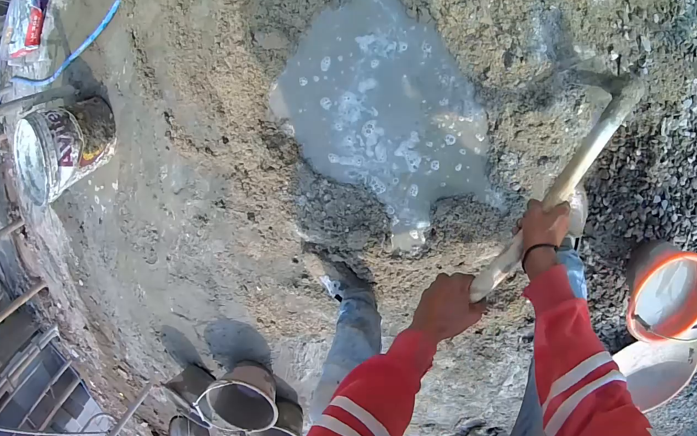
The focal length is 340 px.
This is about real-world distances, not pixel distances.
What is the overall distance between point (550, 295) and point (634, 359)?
104.3 cm

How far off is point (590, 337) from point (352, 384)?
300mm

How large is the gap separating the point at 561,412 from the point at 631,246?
0.758 meters

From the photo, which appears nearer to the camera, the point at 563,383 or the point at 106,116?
the point at 563,383

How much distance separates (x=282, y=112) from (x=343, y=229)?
0.327 metres

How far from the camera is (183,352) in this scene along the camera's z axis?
4.768ft

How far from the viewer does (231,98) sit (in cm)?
76.4

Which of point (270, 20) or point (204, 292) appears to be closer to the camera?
point (270, 20)

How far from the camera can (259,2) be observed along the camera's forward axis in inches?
25.52

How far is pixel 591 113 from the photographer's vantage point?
1.909ft

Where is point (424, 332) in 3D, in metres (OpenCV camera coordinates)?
(0.096, 0.150, 0.417)

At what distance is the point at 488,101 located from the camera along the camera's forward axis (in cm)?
65.8

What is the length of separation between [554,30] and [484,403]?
136.8 centimetres

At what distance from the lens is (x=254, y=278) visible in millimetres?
1157

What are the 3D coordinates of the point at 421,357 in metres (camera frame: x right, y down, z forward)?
(0.089, 0.181, 0.404)

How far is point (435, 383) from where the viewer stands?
117.9 centimetres

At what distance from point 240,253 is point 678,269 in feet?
4.367

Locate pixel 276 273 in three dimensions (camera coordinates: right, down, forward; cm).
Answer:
(-24.6, 18.2, 111.2)

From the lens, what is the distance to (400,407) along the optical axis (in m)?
0.356

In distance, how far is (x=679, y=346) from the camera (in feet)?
2.277

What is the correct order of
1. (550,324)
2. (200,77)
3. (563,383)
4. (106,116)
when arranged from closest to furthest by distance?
(563,383), (550,324), (200,77), (106,116)

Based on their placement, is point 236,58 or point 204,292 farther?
point 204,292

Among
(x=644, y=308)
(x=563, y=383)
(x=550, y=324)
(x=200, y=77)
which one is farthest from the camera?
(x=200, y=77)
